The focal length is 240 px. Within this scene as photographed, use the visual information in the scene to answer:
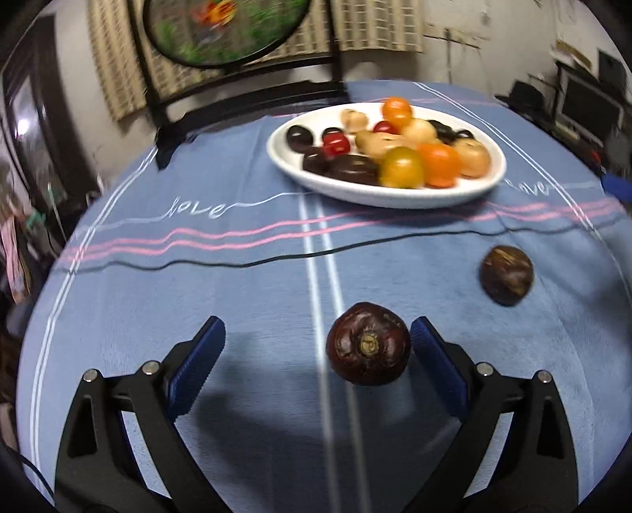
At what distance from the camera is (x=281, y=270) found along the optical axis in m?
0.160

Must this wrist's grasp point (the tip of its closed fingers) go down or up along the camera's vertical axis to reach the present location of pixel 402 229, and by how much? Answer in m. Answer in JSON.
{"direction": "up", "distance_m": 0.050}

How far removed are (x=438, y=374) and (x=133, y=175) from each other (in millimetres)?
488

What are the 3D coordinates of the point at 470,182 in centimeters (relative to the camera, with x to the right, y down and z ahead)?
(14.6, -6.4, 18.9)

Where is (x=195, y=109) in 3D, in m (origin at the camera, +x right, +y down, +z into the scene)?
(-0.222, -0.260, 0.355)

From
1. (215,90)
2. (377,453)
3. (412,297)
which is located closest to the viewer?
(377,453)

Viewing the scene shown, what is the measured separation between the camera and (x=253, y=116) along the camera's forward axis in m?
0.416

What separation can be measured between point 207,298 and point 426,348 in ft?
0.439

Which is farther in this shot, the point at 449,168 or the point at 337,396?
the point at 449,168

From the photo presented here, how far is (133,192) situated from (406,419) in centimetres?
40.3

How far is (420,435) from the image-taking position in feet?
0.266

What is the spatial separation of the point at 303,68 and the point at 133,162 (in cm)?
80.2

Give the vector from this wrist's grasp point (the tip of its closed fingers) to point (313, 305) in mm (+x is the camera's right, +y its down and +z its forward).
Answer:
(-1, -2, 11)

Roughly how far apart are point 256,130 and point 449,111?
0.332 m

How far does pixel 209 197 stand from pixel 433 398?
0.253 meters

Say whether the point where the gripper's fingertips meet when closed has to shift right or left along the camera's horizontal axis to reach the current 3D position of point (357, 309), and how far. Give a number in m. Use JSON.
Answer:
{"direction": "right", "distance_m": 0.020}

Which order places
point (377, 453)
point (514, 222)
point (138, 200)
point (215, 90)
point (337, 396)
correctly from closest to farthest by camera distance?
point (377, 453), point (337, 396), point (514, 222), point (138, 200), point (215, 90)

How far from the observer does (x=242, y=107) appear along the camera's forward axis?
0.367 m

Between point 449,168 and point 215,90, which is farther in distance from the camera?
point 215,90

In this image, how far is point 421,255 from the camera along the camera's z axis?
0.155 meters

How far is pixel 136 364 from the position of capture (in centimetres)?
11.6

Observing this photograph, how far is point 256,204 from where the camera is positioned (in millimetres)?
212

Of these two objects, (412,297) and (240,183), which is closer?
(412,297)

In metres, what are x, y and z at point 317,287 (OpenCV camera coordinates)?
(0.001, 0.023, 0.149)

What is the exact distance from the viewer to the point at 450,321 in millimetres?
121

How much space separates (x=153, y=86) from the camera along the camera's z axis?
0.291 m

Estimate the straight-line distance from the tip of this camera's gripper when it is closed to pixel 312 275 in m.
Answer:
0.031
